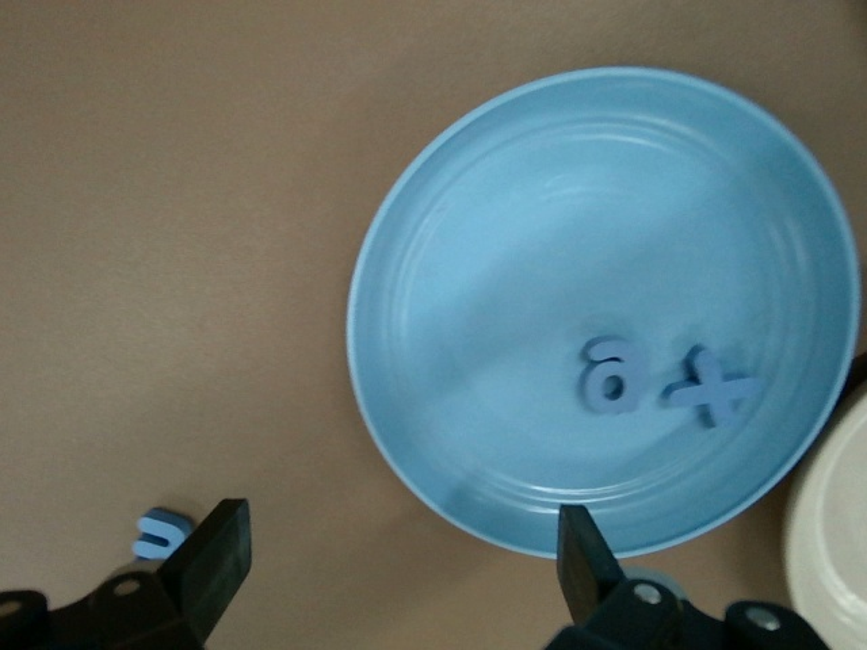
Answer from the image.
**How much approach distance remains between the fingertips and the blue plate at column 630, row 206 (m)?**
0.057 m

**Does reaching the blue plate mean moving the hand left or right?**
right

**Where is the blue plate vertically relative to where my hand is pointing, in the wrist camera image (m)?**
0.108 m up

